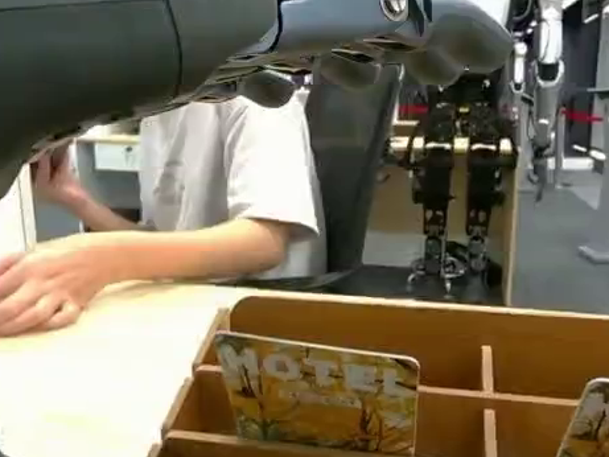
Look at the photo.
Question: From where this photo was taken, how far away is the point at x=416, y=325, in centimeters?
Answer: Approx. 19.4 cm

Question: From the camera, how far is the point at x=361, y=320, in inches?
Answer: Approx. 7.8 in

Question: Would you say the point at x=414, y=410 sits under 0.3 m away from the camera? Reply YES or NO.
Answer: YES

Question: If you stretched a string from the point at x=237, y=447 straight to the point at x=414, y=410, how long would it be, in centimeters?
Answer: Approx. 5.3 cm

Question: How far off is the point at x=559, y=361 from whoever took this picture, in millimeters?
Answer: Approx. 184 mm

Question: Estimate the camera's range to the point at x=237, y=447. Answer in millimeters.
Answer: Approx. 163 mm

